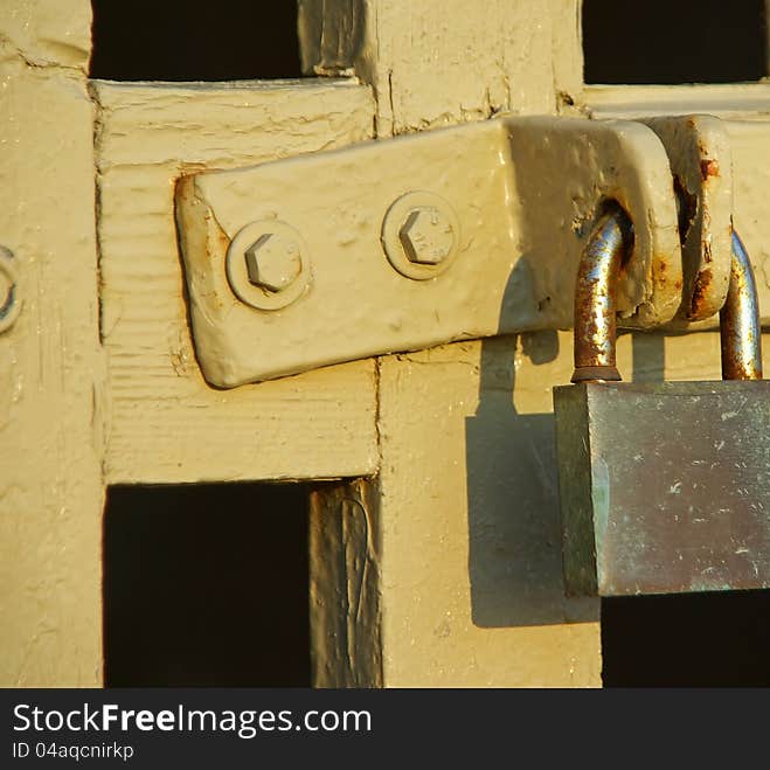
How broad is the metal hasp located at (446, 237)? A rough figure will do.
Maybe 2 in.

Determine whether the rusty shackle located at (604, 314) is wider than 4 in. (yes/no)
no

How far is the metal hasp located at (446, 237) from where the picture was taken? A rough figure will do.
Looks like 23 in.

